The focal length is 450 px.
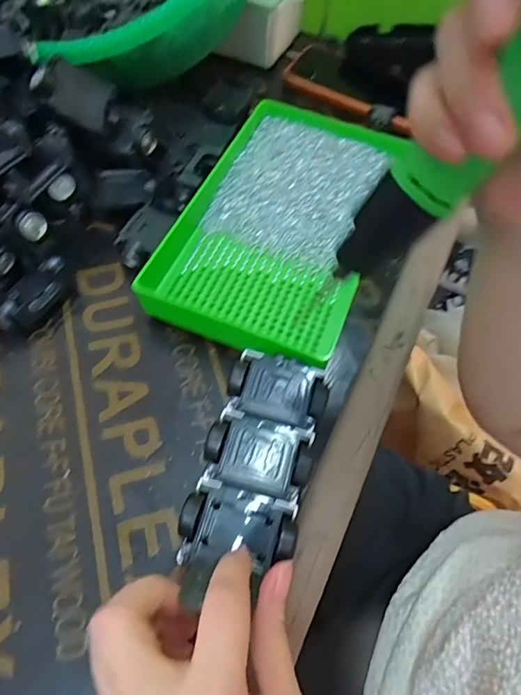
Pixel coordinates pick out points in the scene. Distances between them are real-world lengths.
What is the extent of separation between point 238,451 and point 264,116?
32.4 cm

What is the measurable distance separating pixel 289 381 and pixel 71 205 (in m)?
0.235

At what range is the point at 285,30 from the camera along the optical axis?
47.8 centimetres

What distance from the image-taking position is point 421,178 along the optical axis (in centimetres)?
17.2

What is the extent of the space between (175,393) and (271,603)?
0.155m

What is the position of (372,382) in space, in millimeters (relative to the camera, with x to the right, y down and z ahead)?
(80, 25, 323)

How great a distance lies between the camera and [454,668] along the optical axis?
0.873 feet

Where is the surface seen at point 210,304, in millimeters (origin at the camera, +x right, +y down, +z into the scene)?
(-39, -33, 348)

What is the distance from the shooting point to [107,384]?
32.0 cm

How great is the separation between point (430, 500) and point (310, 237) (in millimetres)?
270

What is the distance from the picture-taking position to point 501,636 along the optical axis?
0.795ft

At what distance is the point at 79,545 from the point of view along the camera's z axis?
0.883 ft

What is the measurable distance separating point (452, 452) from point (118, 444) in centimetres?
48.3

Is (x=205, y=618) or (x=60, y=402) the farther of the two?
(x=60, y=402)

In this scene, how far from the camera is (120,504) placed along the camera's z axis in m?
0.283

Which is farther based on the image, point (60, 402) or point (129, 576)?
point (60, 402)

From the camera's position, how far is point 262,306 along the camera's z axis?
1.138ft

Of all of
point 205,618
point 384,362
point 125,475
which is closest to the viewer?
point 205,618

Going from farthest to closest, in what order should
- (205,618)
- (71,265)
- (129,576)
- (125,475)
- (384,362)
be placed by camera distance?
(71,265), (384,362), (125,475), (129,576), (205,618)

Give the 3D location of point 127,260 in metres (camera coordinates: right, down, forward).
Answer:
(-0.106, -0.069, 0.359)

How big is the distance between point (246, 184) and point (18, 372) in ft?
0.780

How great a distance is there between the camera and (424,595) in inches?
13.03

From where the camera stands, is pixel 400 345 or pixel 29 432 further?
pixel 400 345
